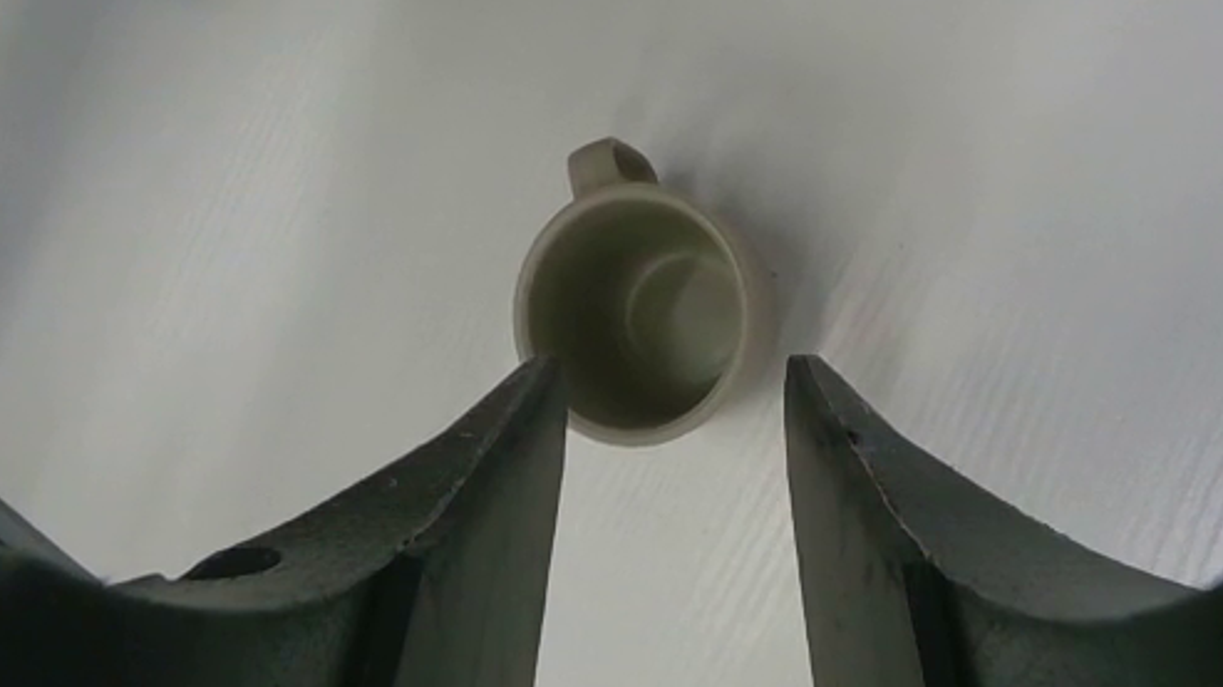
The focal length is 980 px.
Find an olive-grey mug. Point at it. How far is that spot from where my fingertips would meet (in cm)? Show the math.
Where the fingertips would meet: at (672, 373), depth ≈ 14.9 cm
Olive-grey mug: at (638, 293), depth ≈ 29.4 cm
Forward = object depth − fingertip depth = 29.4 − 14.9 = 14.5 cm
Right of the fingertips ≈ -1.4 cm
Down from the fingertips ≈ -0.4 cm
Total distance = √(forward² + right² + down²) = √(14.5² + (-1.4)² + (-0.4)²) = 14.6 cm
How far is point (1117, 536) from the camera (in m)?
0.256
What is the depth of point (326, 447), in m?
0.336
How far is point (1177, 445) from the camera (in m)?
0.253
